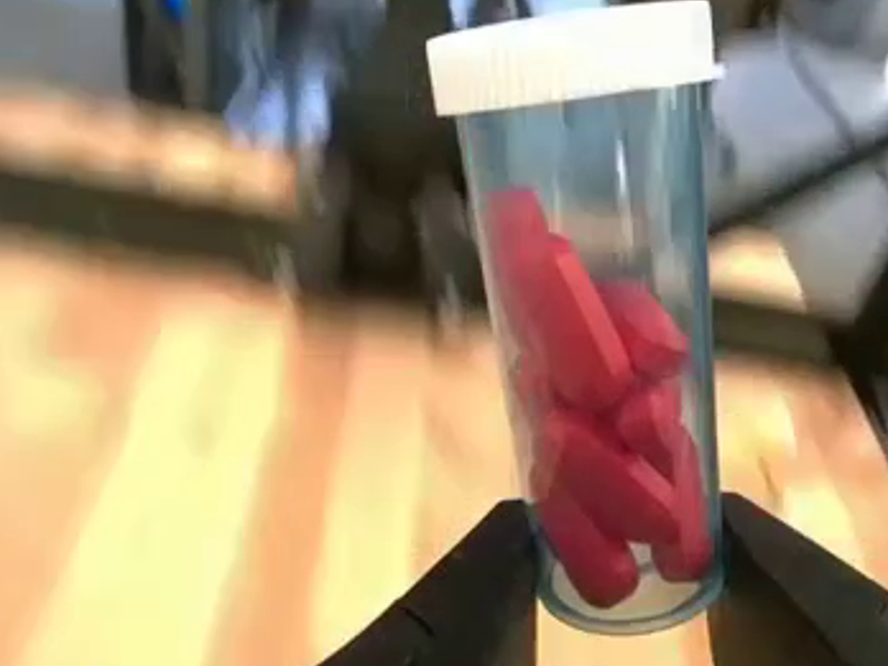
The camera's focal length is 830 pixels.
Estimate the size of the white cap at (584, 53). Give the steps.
Physical size ≈ 2.6 cm
Endpoints: (432, 74), (710, 37)
Size in pixels = √((710 - 432)² + (74 - 37)²) = 280 px
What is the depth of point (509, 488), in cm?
46.1
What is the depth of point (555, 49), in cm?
7.0
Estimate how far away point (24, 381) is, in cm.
43.3
